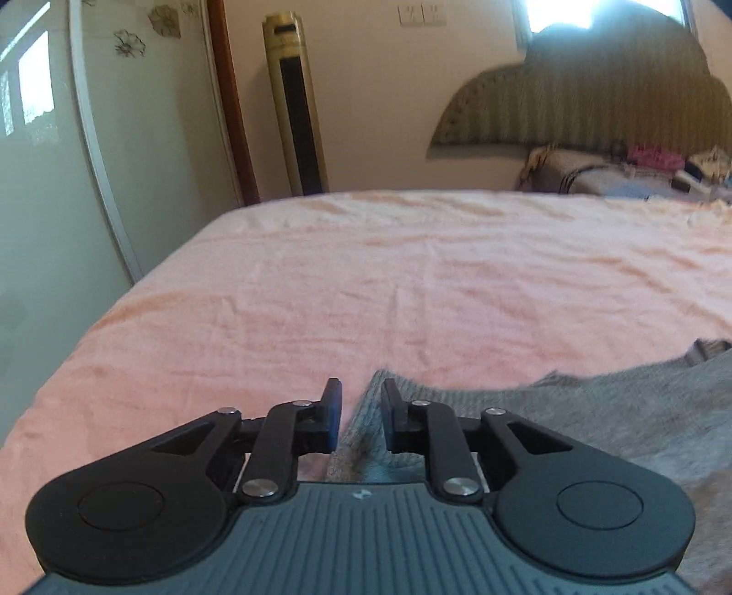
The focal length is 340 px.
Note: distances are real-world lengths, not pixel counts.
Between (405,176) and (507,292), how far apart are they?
3.417 feet

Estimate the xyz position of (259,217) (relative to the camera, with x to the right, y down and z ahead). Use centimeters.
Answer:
(-15.5, -13.3, 49.7)

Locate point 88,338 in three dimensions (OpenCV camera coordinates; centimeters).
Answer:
(-27.8, 3.5, 26.5)

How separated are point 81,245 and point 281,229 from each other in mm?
452

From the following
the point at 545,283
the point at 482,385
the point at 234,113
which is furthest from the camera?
the point at 234,113

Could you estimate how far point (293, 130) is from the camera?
947 millimetres

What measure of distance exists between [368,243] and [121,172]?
0.66 meters

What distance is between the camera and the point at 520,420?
85 mm

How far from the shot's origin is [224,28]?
898 mm

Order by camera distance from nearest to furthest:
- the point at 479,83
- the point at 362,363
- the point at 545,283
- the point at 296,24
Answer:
1. the point at 362,363
2. the point at 545,283
3. the point at 296,24
4. the point at 479,83

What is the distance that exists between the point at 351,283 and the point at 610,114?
135.9 centimetres

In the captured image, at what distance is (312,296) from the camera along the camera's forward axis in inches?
11.30

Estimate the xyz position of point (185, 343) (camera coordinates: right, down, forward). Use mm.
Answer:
(-140, 31, 247)

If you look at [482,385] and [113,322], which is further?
[113,322]

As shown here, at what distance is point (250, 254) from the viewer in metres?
0.38

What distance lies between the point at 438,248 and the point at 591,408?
229 mm

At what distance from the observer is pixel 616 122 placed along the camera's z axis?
36.22 inches

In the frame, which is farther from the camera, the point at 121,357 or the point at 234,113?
the point at 234,113

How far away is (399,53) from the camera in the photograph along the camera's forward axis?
0.94 metres

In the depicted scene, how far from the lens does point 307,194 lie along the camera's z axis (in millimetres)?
1061

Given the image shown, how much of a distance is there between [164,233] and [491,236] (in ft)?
2.67

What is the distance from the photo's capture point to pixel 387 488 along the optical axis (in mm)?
60

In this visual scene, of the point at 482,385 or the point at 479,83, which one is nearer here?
the point at 482,385
